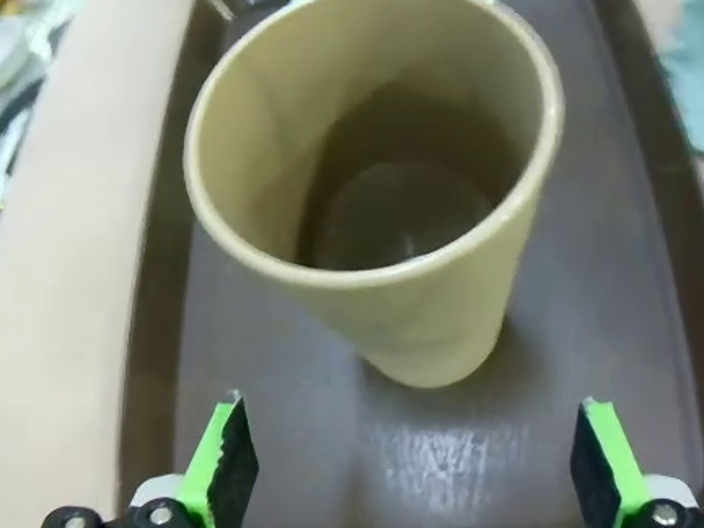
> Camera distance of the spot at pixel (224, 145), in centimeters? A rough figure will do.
15 centimeters
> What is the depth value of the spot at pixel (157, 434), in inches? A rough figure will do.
11 inches
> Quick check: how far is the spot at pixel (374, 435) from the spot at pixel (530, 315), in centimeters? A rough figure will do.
9 centimeters
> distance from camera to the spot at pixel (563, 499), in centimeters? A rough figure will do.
23 centimeters
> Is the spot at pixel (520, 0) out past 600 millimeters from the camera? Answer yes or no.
no
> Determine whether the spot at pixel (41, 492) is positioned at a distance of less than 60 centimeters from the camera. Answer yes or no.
yes
